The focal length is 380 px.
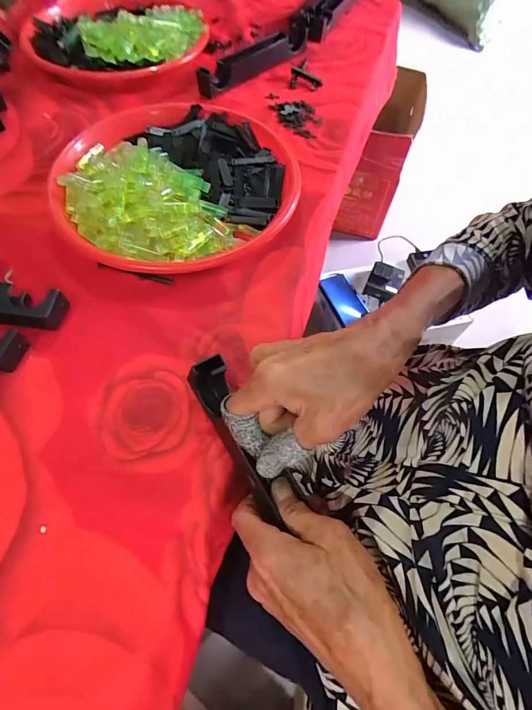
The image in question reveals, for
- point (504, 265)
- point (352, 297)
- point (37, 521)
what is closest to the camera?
point (37, 521)

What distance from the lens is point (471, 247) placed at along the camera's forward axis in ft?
1.011

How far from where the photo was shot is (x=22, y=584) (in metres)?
0.251

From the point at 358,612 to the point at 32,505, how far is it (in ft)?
0.751

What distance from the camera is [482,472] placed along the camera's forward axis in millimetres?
238

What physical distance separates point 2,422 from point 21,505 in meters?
0.068

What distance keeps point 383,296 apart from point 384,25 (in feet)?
1.560

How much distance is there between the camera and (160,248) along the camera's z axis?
0.352 metres

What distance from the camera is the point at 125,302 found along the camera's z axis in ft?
1.116

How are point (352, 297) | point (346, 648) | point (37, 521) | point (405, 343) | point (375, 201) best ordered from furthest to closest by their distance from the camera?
1. point (375, 201)
2. point (352, 297)
3. point (37, 521)
4. point (405, 343)
5. point (346, 648)

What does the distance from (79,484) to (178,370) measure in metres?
0.111

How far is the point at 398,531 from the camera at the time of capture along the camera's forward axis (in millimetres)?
250

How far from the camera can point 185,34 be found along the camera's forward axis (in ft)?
1.689

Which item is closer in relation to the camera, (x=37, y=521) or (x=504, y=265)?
(x=37, y=521)

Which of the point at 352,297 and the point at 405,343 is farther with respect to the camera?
the point at 352,297

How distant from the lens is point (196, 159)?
1.382 feet

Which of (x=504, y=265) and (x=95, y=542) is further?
(x=504, y=265)

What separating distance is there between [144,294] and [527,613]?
1.119 ft

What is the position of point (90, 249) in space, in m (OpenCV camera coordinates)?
(-0.160, -0.096, 0.348)

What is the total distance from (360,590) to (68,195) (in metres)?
0.420

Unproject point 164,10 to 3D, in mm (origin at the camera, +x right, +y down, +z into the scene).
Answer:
(-140, -476, 527)

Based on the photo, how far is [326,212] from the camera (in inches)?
16.68

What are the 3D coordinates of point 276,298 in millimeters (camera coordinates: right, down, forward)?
(9, -53, 354)
